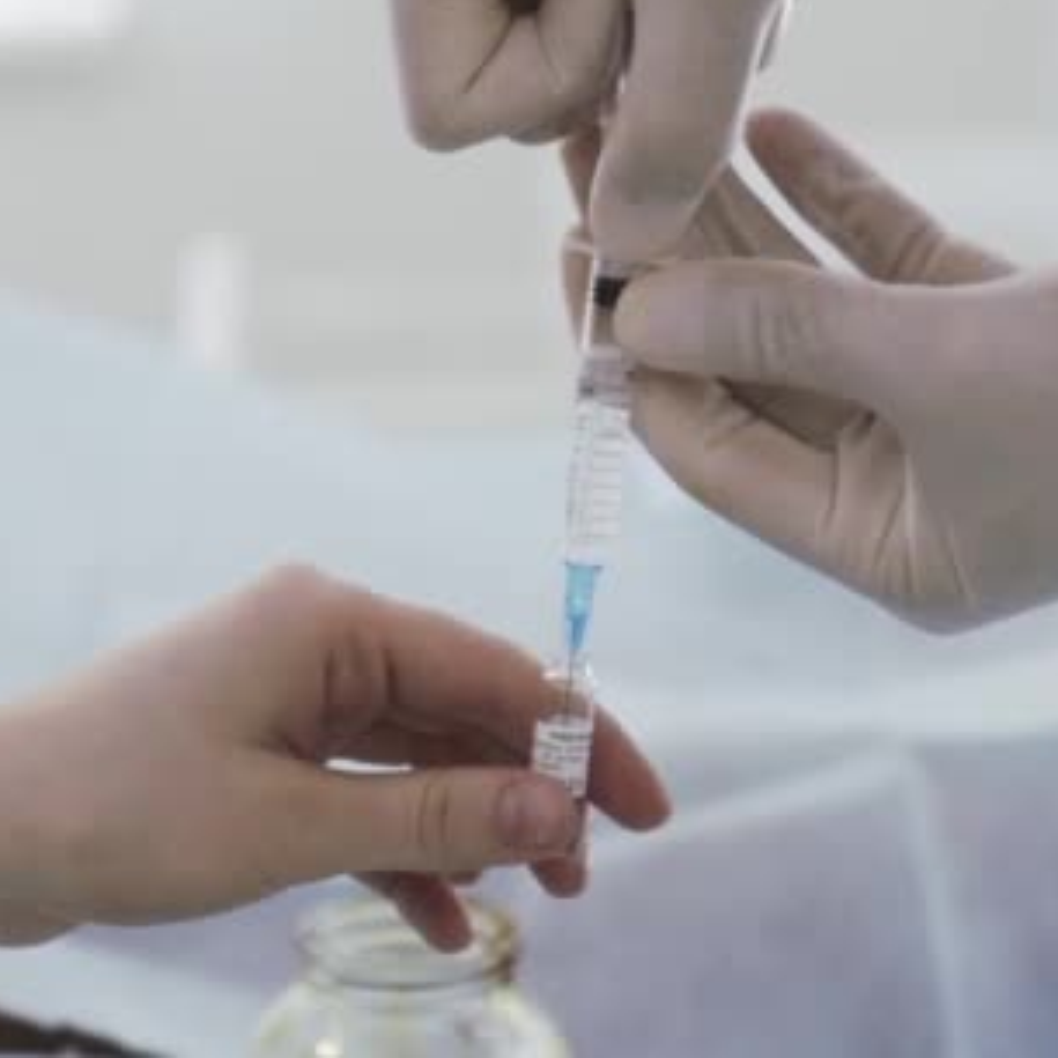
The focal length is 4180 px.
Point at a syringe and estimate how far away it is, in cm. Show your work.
Position in the image: (591, 525)
Opposite edges: (563, 782), (612, 261)
Size in pixels = √((612 − 563)² + (782 − 261)²) = 523 px
Real size ≈ 11.2 cm
Depth = focal length × real size ÷ size in pixels = 4180 × 11.2 ÷ 523 = 89.5 cm
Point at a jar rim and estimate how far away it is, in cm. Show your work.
Position in the image: (404, 948)
Opposite edges: (296, 941), (518, 955)
Size in pixels = √((518 − 296)² + (955 − 941)²) = 222 px
Real size ≈ 4.5 cm
Depth = focal length × real size ÷ size in pixels = 4180 × 4.5 ÷ 222 = 84.7 cm
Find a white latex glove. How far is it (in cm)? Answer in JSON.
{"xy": [997, 393], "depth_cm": 87.4}
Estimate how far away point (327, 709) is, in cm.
89.7
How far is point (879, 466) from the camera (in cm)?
92.7
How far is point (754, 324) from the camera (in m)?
0.892
